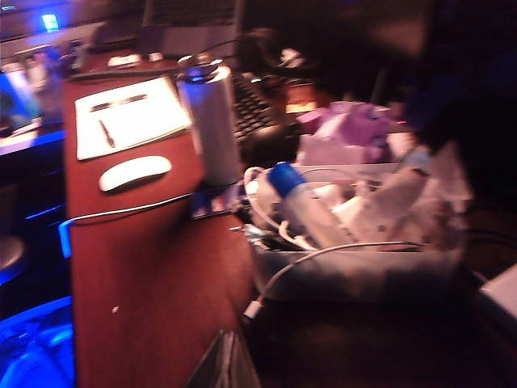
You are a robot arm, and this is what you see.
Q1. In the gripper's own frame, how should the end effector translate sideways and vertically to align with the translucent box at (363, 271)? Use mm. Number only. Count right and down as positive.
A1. (108, 184)

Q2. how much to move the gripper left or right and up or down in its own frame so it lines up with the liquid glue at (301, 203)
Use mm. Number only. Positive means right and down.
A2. (47, 147)

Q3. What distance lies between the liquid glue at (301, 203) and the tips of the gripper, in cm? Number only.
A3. 32.8

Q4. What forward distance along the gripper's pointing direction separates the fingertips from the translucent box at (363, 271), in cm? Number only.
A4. 22.0

